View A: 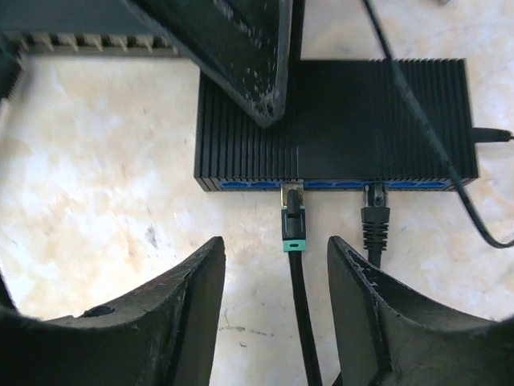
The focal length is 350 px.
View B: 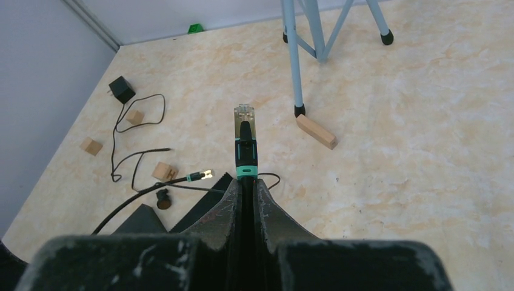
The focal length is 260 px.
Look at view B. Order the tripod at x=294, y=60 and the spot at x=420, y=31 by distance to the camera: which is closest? The tripod at x=294, y=60
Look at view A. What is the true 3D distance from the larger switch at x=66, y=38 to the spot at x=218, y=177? Around 5 inches
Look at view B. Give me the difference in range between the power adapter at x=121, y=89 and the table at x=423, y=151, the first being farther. Around 12 inches
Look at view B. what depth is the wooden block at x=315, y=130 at Around 16 inches
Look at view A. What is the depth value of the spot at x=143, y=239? Around 8 inches
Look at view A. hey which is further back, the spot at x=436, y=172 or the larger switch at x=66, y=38 The larger switch at x=66, y=38
